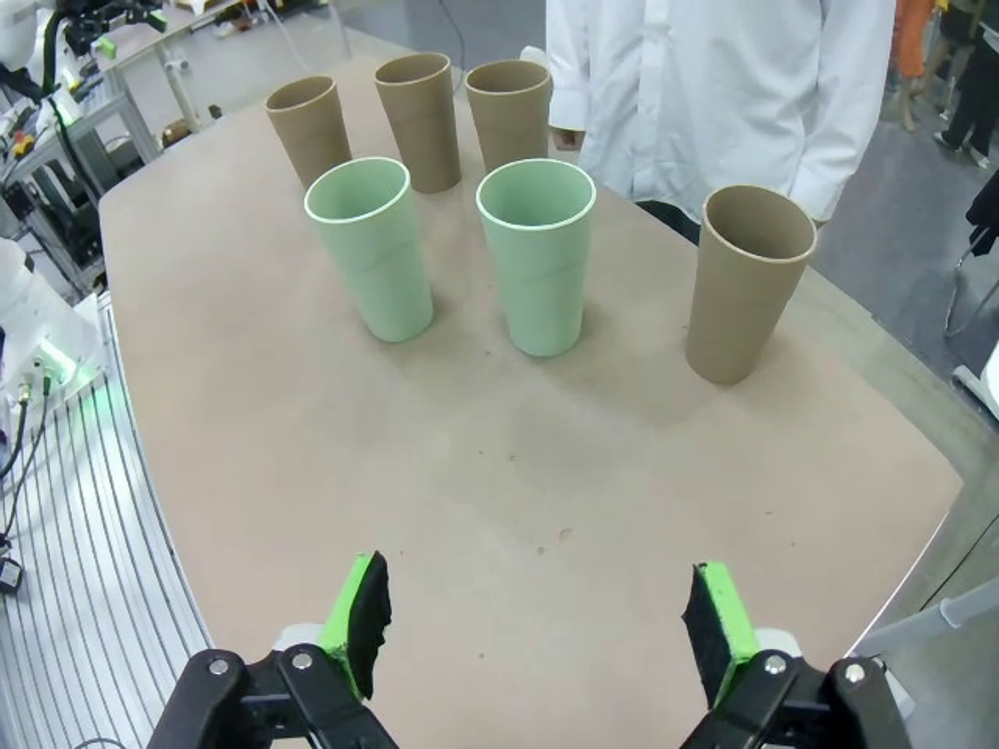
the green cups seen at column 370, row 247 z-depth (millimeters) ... 428
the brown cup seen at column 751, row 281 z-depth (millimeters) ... 356
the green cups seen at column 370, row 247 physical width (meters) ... 0.07
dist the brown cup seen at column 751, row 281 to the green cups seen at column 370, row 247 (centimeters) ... 29
